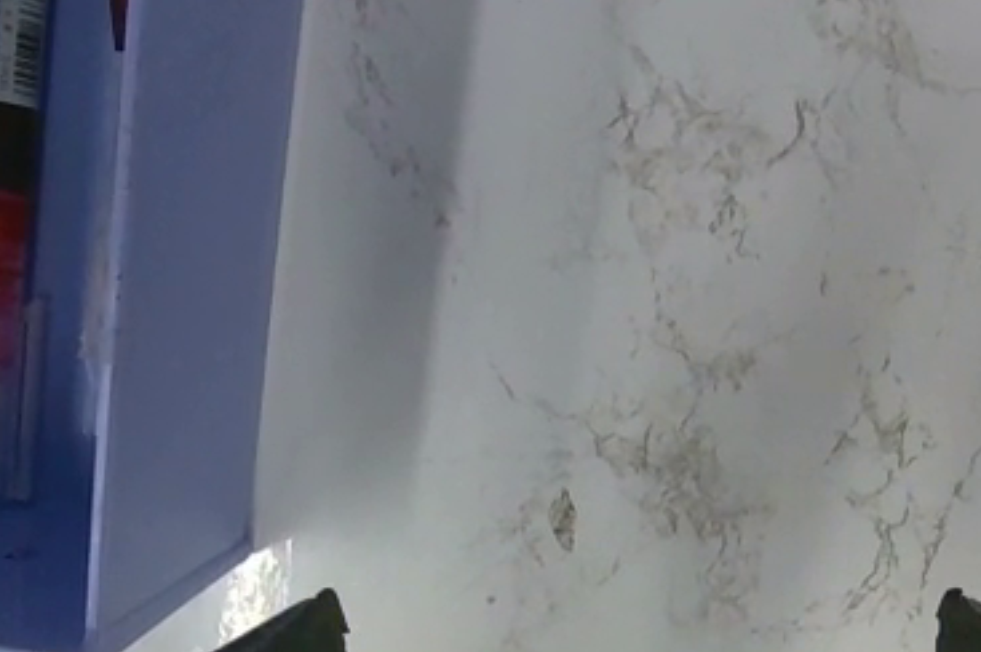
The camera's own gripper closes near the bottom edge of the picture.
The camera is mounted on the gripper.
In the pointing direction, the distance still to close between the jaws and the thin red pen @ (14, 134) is 111mm.
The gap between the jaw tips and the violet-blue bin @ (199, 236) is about 104mm.
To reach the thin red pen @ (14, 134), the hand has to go left.
